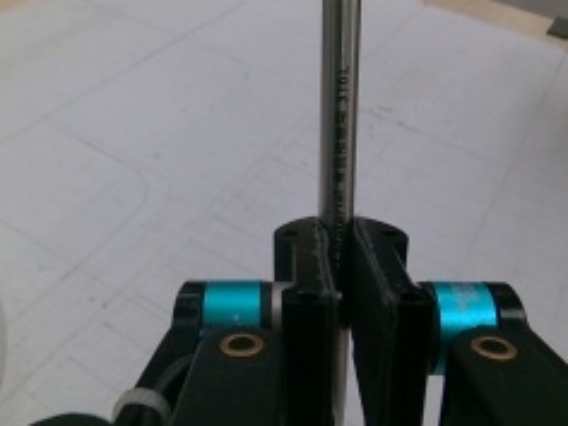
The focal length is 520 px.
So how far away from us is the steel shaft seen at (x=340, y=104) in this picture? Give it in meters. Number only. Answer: 0.101
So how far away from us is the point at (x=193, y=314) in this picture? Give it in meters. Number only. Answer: 0.081
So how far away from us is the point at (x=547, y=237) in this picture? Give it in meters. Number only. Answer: 0.281
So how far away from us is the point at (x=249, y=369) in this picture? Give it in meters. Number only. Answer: 0.064
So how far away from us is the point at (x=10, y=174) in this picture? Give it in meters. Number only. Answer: 0.280
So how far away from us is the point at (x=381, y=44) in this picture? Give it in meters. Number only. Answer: 0.420
